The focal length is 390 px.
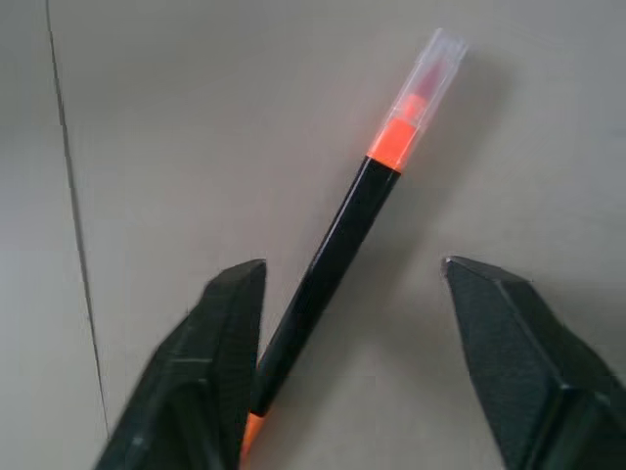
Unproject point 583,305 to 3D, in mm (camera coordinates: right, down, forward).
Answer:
(59, 15, 84)

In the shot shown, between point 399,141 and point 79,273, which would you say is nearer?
point 399,141

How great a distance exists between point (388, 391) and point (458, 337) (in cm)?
2.3

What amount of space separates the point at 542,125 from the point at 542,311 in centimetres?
4.4

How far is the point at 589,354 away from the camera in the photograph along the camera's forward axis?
2.48 inches

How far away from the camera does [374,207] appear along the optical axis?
3.73 inches

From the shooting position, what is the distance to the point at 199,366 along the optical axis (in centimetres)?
6.2

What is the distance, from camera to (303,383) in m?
0.109

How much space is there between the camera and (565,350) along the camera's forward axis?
0.064m

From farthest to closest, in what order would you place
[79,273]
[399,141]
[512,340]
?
[79,273]
[399,141]
[512,340]

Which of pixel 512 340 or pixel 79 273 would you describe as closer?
pixel 512 340

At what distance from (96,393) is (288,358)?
0.232 feet

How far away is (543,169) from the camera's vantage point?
0.087m

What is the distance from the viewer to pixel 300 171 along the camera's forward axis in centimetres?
10.2

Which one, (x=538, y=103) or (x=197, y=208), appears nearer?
(x=538, y=103)

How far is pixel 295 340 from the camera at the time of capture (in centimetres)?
10.2

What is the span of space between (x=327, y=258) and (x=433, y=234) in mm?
27

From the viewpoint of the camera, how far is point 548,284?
86 millimetres

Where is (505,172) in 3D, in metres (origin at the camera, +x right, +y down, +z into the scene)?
(0.045, -0.015, 0.090)

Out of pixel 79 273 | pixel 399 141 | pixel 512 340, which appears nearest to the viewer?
pixel 512 340

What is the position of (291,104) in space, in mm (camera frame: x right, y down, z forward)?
(-5, -34, 100)

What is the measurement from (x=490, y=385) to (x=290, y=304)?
2.02 inches
